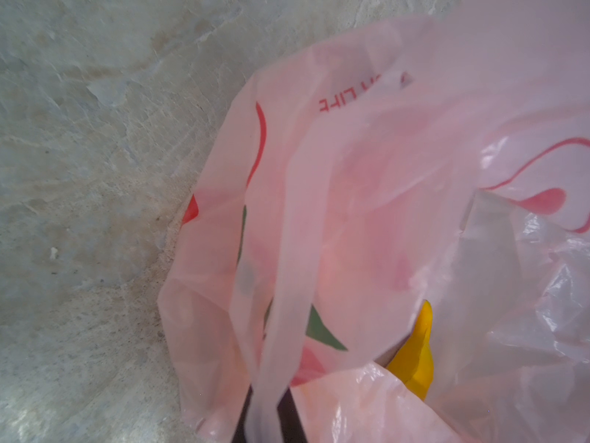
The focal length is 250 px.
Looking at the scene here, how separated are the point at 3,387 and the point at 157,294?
0.212ft

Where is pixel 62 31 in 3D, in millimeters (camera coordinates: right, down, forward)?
(-110, -85, 110)

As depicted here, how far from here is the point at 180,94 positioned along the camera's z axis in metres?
0.137

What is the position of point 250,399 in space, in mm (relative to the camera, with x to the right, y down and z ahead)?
(-13, 48, 68)

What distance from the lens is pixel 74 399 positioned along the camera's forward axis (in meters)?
0.096

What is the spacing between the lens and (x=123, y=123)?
4.71 inches

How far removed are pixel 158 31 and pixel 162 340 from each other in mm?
156

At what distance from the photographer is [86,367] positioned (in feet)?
0.327

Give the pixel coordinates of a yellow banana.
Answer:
[416, 353]

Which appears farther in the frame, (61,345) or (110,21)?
(110,21)

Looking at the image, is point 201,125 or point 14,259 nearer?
point 14,259

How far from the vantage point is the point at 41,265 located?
3.75 inches

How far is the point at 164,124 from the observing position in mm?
131

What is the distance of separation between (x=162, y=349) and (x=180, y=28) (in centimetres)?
16.7

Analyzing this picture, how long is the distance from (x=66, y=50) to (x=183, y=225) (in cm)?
9.4

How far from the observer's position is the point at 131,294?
11.3 cm

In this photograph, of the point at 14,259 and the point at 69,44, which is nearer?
the point at 14,259

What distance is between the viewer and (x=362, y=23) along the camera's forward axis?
9.17 inches
